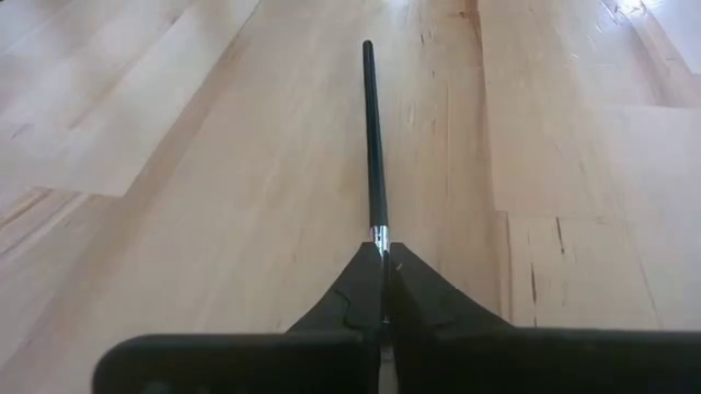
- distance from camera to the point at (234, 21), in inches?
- 8.7 in.
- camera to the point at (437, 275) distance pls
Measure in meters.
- 0.083 m.
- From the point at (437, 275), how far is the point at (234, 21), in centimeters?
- 21.0 cm.
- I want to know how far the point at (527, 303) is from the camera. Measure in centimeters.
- 11.3 cm.
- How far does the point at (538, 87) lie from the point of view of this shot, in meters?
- 0.173 m.
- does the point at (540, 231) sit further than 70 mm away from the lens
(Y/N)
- Y.
